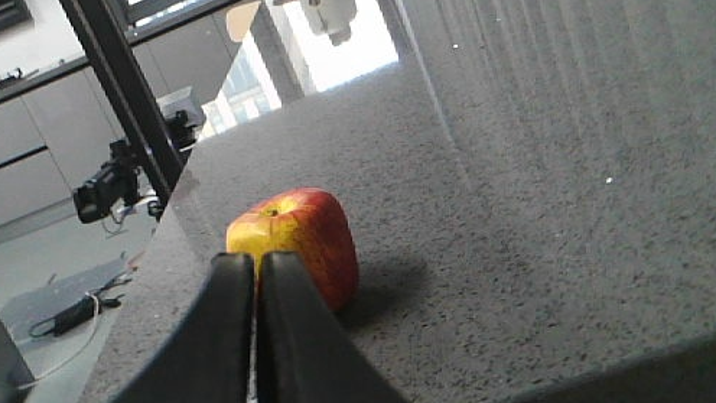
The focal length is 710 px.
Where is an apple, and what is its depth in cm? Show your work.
Location: (302, 220)
Endpoints: (241, 214), (357, 262)
Apparent size = √((357 − 241)² + (262 − 214)²) = 126 px
Physical size ≈ 6.8 cm
Distance = focal length × physical size ÷ apparent size = 710 × 6.8 ÷ 126 = 38.3 cm
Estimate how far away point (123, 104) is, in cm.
223.1
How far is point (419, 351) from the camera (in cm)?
33.1
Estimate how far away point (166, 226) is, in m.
0.664
